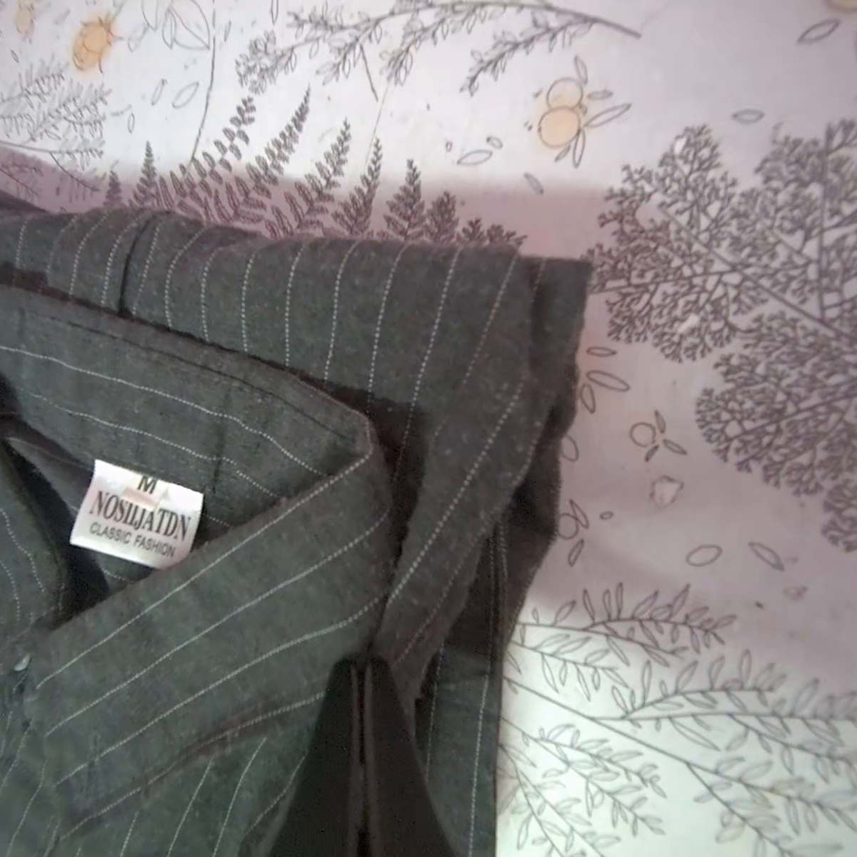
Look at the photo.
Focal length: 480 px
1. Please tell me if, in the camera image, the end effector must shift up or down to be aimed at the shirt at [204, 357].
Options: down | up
up
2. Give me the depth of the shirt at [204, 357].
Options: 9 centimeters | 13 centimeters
13 centimeters
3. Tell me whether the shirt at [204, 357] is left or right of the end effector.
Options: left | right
left
